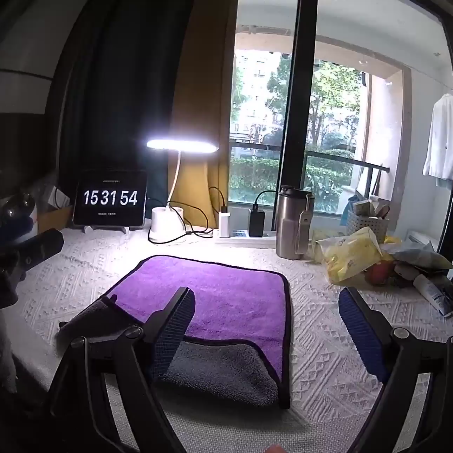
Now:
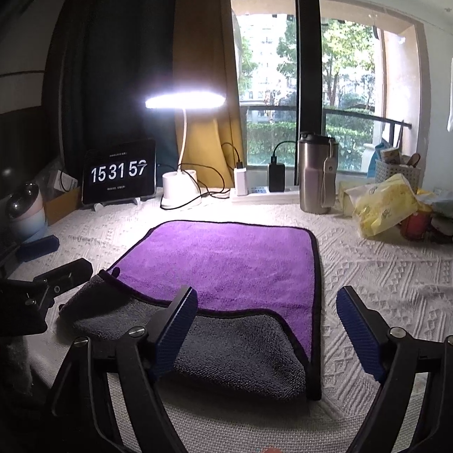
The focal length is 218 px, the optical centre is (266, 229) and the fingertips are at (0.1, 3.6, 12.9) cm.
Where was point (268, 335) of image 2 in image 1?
[248, 359]
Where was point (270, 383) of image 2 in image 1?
[251, 395]
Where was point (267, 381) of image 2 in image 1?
[248, 393]
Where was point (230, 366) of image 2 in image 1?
[219, 381]
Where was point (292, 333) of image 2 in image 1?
[267, 359]
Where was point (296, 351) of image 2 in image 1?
[270, 373]
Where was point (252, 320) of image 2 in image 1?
[235, 348]
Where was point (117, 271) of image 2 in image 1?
[115, 298]
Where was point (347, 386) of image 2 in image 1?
[310, 400]
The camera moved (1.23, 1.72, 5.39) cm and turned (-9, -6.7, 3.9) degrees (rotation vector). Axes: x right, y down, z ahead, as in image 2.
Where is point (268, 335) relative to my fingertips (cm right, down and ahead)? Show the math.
In image 1: (248, 359)
Lens distortion: too large to triangulate
Estimated depth ≈ 16.3 cm
Right of the camera ≈ 0.1 cm
Down from the camera ≈ 8.7 cm
Offset = (right, down, depth) - fingertips = (0.1, 8.7, 16.3) - (0.1, 3.6, 12.9) = (0.0, 5.1, 3.4) cm
Is that point where the fingertips would close? no
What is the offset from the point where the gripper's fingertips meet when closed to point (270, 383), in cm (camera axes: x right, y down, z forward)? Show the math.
In image 1: (251, 395)
Lens distortion: too large to triangulate
Estimated depth ≈ 12.6 cm
Right of the camera ≈ 0.3 cm
Down from the camera ≈ 11.0 cm
Offset = (right, down, depth) - fingertips = (0.3, 11.0, 12.6) - (0.1, 3.6, 12.9) = (0.2, 7.4, -0.3) cm
Is that point where the fingertips would close? no
